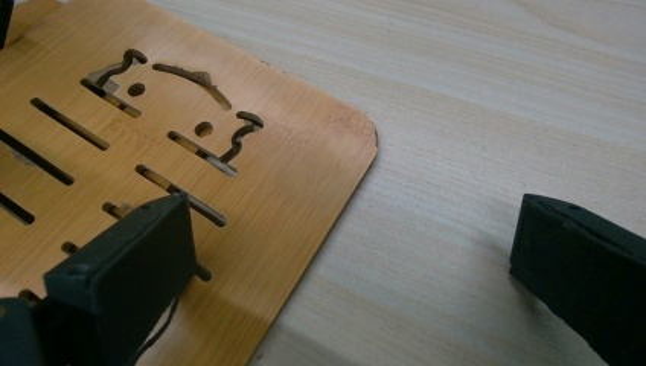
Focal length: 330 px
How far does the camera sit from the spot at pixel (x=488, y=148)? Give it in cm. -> 11.6
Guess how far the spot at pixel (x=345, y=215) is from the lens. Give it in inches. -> 4.3
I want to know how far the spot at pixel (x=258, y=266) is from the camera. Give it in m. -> 0.097
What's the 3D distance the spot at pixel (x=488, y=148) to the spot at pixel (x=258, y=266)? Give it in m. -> 0.087
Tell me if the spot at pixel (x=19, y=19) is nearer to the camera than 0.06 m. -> No.
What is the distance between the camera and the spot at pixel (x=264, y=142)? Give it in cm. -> 11.3
